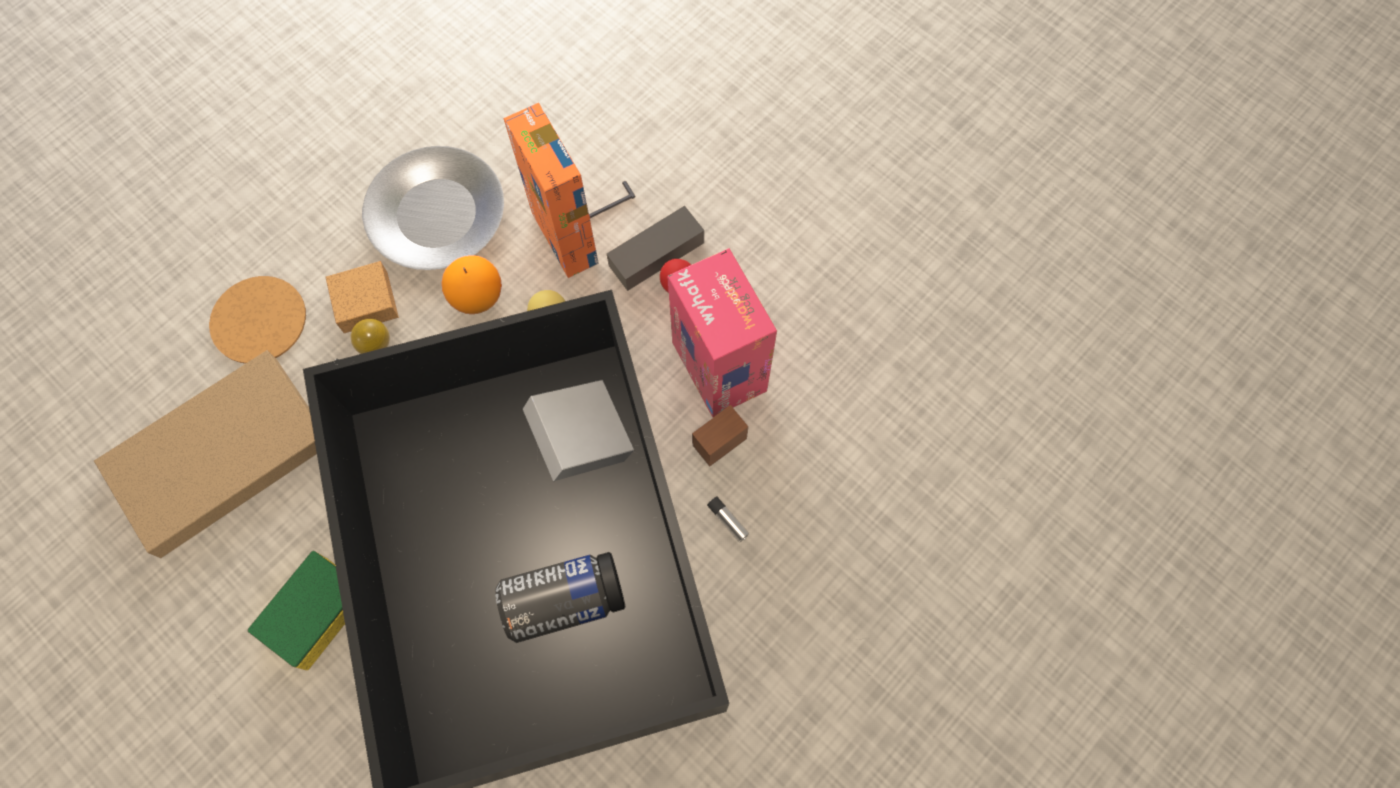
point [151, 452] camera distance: 105.3 centimeters.
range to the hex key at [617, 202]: 117.7 centimeters.
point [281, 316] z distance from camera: 113.1 centimeters.
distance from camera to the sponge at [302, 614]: 98.9 centimeters.
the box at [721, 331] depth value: 95.3 centimeters.
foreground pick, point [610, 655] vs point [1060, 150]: Point [610, 655].
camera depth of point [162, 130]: 121.7 centimeters.
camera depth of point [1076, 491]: 106.7 centimeters.
